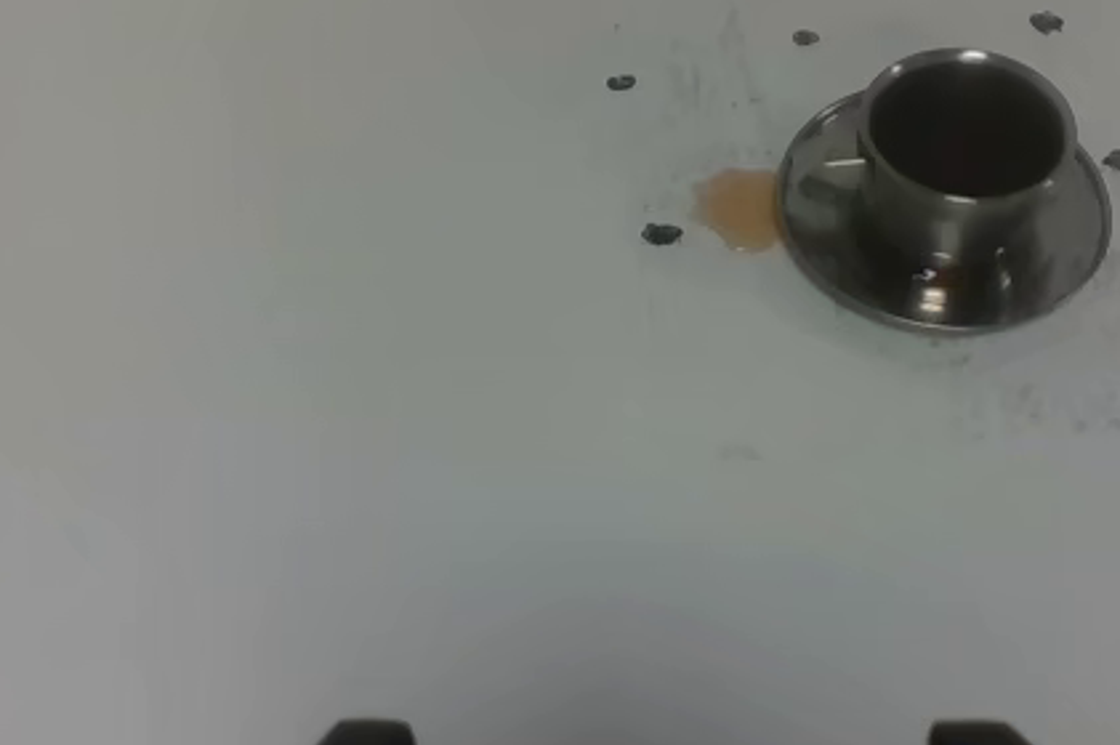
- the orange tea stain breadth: 0.023 m
